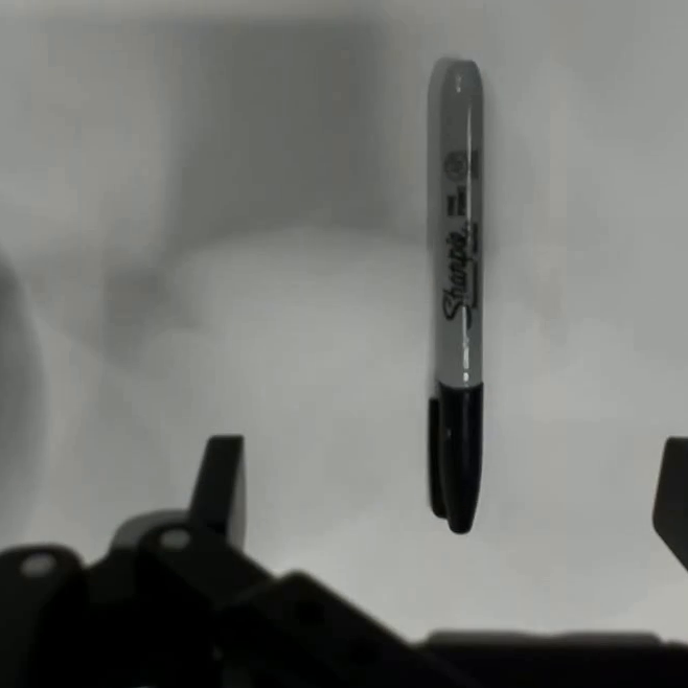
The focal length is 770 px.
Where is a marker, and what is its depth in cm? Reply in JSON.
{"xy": [460, 260], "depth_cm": 20.6}
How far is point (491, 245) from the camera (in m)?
0.21
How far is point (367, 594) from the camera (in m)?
0.26
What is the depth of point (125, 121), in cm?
18.9
